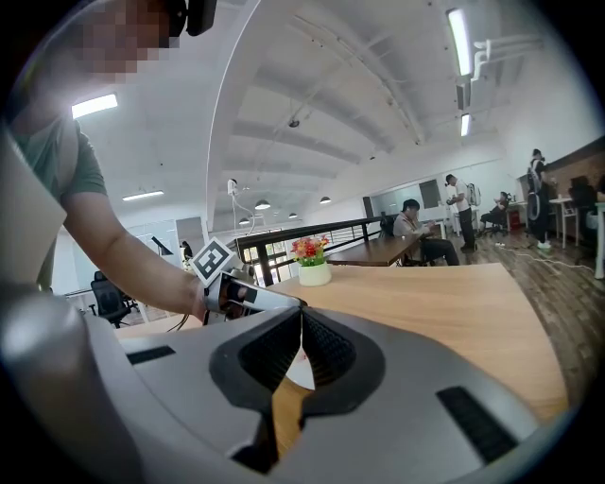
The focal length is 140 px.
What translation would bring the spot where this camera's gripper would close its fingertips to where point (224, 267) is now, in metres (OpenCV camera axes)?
(-0.111, -0.014, 0.089)

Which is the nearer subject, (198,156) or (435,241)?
(435,241)

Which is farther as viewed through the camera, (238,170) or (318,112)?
(238,170)

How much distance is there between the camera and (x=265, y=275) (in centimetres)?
97.4

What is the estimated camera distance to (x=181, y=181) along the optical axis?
12.082 ft

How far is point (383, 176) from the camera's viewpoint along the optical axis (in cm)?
525.9

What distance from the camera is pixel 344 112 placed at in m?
2.69

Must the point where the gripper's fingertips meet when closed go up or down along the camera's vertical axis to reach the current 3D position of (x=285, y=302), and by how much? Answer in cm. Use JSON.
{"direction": "down", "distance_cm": 3.5}

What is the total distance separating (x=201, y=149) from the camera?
2.95 meters

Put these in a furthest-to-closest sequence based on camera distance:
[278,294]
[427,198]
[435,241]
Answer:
[427,198] → [435,241] → [278,294]

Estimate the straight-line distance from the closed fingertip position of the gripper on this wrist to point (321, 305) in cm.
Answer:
30.6

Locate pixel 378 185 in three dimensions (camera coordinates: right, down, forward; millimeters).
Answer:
(3245, -2380, 5526)

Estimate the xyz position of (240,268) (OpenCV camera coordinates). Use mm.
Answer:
(-112, 50, 240)

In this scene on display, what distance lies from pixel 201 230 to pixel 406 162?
8155 mm

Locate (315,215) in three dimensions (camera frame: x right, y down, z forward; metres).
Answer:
(0.679, -1.478, 8.072)

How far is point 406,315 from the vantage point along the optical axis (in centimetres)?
24.0

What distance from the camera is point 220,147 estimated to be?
1348 millimetres

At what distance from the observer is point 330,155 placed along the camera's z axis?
4.63 m

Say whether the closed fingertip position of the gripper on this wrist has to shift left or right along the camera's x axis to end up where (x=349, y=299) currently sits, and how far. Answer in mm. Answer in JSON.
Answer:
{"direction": "right", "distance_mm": 137}

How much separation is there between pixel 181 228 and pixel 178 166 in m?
2.11

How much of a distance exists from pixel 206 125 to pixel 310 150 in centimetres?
314.2

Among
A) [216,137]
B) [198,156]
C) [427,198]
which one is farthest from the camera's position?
[427,198]

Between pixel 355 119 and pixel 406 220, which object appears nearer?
pixel 406 220

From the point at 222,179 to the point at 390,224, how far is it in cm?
510.1

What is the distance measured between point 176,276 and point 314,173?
6.25 metres

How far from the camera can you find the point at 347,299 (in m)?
0.38

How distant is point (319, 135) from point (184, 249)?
18.965 feet
